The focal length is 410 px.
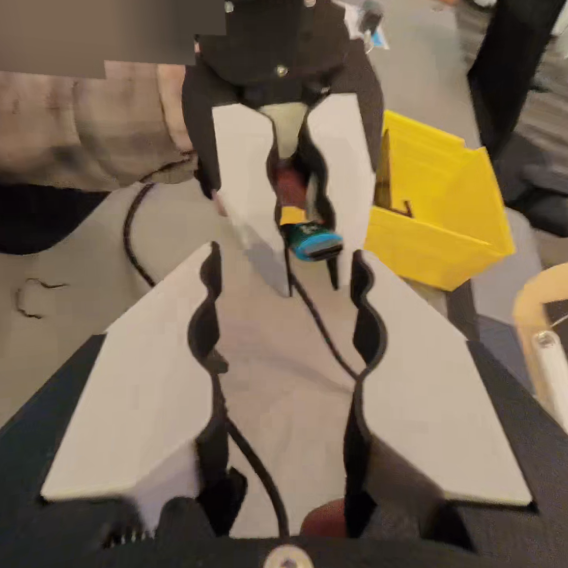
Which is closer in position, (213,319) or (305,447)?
(213,319)

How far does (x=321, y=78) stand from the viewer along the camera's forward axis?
0.197 metres

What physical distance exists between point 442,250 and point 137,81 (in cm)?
36.2

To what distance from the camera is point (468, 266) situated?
19.63 inches

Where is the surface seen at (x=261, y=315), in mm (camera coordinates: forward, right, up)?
(442, -23, -34)

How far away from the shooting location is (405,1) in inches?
55.24

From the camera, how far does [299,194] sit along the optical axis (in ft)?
0.780

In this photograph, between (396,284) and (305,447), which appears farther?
(305,447)

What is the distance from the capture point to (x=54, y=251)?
0.409 metres

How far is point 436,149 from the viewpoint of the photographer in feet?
1.965

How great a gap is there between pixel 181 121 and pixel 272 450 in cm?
27.8

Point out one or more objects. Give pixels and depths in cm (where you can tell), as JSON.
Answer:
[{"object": "yellow bin", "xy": [433, 225]}, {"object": "green plug", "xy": [314, 241], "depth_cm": 16.0}]

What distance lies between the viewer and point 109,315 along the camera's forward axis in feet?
1.278

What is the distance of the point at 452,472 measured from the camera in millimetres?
64

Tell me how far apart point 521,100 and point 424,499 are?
1.235 m

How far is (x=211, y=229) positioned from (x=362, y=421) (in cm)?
43.8

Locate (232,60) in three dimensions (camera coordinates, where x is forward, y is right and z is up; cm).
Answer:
(19.2, -2.3, 10.3)
